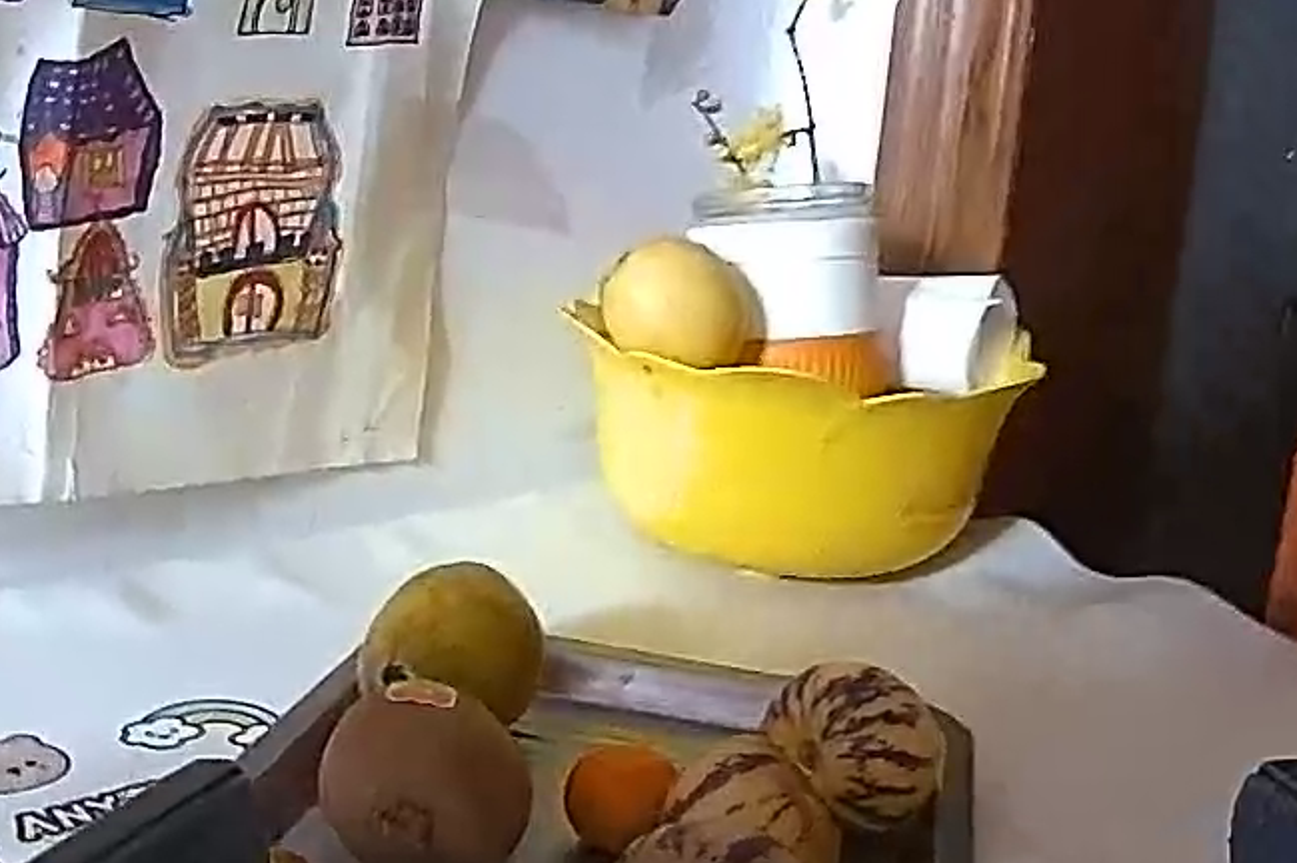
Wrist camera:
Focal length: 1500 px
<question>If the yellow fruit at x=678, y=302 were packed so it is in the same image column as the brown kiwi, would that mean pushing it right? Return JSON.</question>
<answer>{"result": "no"}</answer>
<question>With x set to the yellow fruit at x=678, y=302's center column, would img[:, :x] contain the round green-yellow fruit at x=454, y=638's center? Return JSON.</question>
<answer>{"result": "yes"}</answer>
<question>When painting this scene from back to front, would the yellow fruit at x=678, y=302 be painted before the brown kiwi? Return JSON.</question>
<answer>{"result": "yes"}</answer>
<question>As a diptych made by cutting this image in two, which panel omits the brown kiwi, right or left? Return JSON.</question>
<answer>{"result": "right"}</answer>
